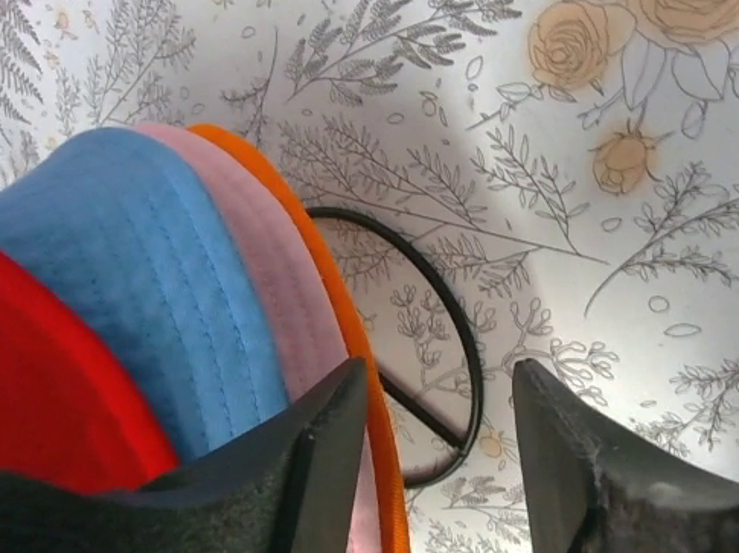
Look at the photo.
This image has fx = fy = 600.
> Someone directly behind the camera, looking where it looks, wants to face the blue hat @ (113, 223). Should they turn right or left?
Left.
> In pixel coordinates where y counts downward from the top row, which of the blue hat @ (113, 223) or the red hat @ (46, 407) has the smaller y value?
The blue hat.
> To keep clear of the blue hat @ (113, 223), should the operator jog the gripper to the right or left, as seen in the camera image?
Right.
> Is it true that the red hat @ (46, 407) is anywhere but the left half of the image?
No.
